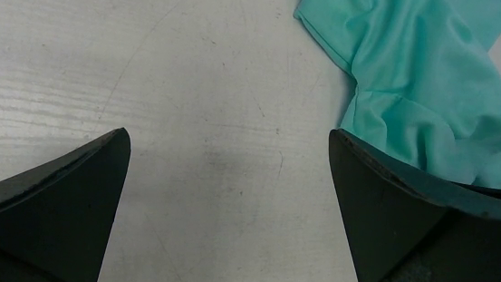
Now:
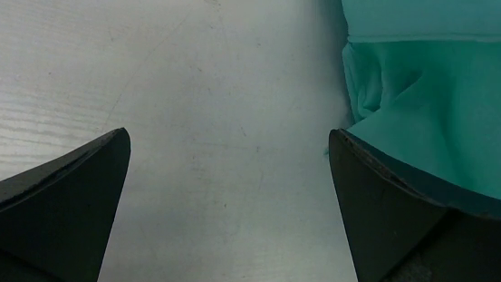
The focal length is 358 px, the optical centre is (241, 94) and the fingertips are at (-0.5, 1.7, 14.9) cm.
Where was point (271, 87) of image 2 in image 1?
[292, 62]
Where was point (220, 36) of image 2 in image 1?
[236, 5]
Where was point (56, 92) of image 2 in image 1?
[51, 67]
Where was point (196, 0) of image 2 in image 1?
out of view
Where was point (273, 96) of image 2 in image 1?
[294, 72]
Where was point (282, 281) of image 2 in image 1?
[303, 275]
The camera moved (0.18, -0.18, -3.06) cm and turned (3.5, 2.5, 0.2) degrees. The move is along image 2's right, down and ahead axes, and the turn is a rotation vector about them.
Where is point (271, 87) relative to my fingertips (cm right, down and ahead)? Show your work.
Same point in image 1: (292, 62)
Lens distortion: small
With the camera's turn undone = (292, 62) rotated by (-3.5, -2.5, -0.2) degrees = (276, 84)
Disparity in x = 276 - 271 = 5 px, too small to triangulate
Depth by eye: about 31.7 cm
Right of the camera = (x - centre x) * depth / focal length = (271 - 241) * 31.7 / 358 = 2.7 cm
Down from the camera = (y - centre y) * depth / focal length = (87 - 94) * 31.7 / 358 = -0.6 cm
From the fingertips = (right, down, depth) - fingertips = (2.7, -0.6, 31.7) - (-0.5, 1.7, 14.9) = (3.2, -2.3, 16.8) cm
Between the fingers? no
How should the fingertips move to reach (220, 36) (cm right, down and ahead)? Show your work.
Same point in image 1: (236, 5)
Lens distortion: small
With the camera's turn undone = (236, 5) rotated by (-3.5, -2.5, -0.2) degrees = (220, 28)
Disparity in y = 28 - 36 = -8 px, too small to triangulate
Depth by eye: about 30.1 cm
Right of the camera = (x - centre x) * depth / focal length = (220 - 241) * 30.1 / 358 = -1.8 cm
Down from the camera = (y - centre y) * depth / focal length = (36 - 94) * 30.1 / 358 = -4.9 cm
From the fingertips = (right, down, depth) - fingertips = (-1.8, -4.9, 30.1) - (-0.5, 1.7, 14.9) = (-1.3, -6.6, 15.2) cm
Between the fingers? no
